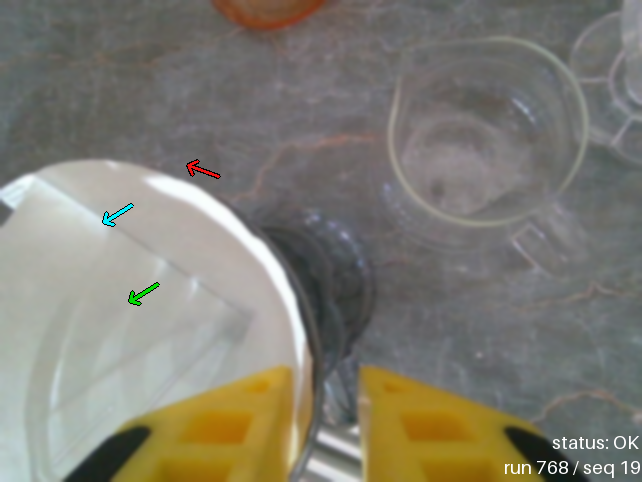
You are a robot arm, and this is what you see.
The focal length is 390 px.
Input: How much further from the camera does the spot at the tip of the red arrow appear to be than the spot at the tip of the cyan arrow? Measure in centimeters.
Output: 18.2 cm
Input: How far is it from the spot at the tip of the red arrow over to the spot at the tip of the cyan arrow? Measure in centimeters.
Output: 19.2 cm
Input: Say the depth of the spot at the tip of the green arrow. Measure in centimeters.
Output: 12.5 cm
